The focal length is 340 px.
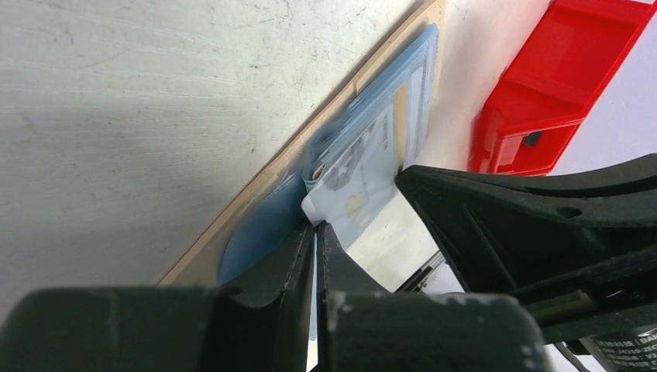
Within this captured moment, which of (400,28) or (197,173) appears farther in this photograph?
(400,28)

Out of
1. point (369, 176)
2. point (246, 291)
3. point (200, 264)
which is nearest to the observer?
point (246, 291)

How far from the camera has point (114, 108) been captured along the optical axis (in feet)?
0.223

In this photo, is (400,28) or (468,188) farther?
(468,188)

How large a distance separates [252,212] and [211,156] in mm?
32

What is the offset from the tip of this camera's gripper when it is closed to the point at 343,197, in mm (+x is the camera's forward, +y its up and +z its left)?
(4, 14, -13)

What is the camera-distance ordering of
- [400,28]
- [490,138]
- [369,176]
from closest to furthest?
[400,28]
[369,176]
[490,138]

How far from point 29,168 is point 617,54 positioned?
39.8 cm

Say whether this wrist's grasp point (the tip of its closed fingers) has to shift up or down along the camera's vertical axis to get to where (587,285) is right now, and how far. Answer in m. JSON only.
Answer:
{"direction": "down", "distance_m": 0.026}

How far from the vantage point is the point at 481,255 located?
178 mm

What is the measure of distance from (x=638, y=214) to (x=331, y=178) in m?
0.123

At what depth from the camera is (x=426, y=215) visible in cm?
18.9

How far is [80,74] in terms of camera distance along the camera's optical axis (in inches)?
2.40

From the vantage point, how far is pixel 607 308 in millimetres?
143

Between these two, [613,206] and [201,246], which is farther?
[613,206]

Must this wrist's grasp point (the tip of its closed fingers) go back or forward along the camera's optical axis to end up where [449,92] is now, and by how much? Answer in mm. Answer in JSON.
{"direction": "forward", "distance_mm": 76}

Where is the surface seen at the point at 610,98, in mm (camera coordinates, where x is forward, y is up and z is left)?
(598, 165, -513)

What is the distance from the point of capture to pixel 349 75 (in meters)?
0.127

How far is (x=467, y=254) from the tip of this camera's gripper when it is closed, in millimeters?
91

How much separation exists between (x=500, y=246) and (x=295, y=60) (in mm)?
139

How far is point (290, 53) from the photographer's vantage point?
9.8 cm

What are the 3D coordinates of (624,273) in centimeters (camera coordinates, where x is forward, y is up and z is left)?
(13.7, -3.5, -12.4)

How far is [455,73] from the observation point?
215 millimetres

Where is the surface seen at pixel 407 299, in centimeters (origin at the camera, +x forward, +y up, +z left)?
(3.2, -1.1, -0.8)

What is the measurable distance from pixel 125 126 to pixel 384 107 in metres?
0.099

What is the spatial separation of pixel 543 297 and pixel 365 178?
0.101m

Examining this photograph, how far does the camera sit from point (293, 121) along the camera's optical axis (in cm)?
11.4
